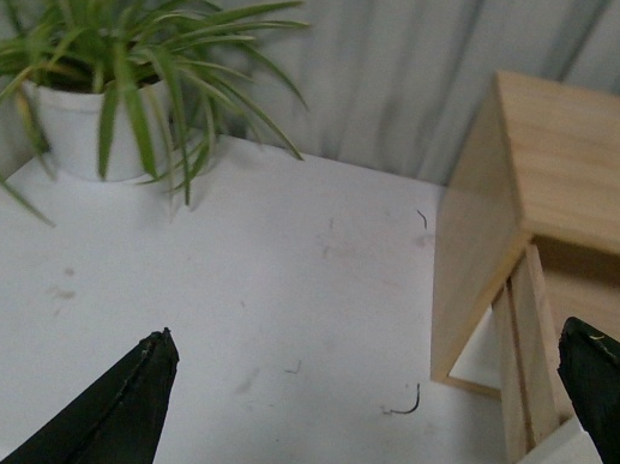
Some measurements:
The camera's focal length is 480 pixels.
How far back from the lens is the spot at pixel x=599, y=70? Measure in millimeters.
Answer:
524 millimeters, roughly.
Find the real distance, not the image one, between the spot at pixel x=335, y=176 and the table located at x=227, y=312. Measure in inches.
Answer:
Looks like 10.9 inches.
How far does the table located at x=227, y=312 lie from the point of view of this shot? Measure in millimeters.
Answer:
477 millimeters from the camera.
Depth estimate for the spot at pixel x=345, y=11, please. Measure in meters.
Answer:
The spot at pixel x=345, y=11 sits about 0.551 meters away.
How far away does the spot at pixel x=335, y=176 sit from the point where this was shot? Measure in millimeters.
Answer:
673 millimeters, roughly.
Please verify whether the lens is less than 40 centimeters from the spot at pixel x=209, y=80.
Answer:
No
